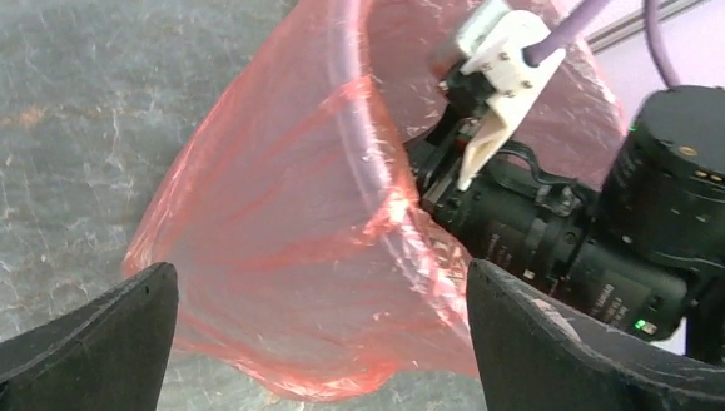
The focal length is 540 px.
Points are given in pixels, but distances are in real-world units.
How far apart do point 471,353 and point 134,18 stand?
403 mm

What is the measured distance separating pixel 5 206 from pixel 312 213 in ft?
0.876

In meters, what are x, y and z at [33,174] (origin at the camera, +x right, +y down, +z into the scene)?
(-0.232, -0.022, 0.364)

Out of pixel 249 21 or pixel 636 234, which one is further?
pixel 249 21

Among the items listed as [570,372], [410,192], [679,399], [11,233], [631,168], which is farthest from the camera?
[11,233]

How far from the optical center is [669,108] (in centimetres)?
21.6

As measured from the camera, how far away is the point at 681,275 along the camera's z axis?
23.8 centimetres

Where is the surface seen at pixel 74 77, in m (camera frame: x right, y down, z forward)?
(-0.223, -0.099, 0.403)

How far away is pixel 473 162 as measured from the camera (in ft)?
0.826

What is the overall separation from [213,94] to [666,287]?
386 mm

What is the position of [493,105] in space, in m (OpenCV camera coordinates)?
(0.054, -0.041, 0.228)

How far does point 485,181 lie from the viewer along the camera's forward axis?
10.53 inches

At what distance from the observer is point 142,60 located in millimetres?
445

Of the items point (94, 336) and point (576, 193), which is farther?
point (576, 193)

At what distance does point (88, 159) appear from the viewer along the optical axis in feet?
1.288

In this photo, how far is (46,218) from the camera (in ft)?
1.192

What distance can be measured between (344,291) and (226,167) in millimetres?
73

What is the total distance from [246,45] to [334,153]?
1.249 ft

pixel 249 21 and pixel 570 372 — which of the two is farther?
pixel 249 21

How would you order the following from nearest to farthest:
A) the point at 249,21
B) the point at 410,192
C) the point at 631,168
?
the point at 410,192, the point at 631,168, the point at 249,21

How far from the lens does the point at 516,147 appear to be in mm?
288

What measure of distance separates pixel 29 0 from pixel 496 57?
366 millimetres

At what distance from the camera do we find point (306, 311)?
23.0 cm
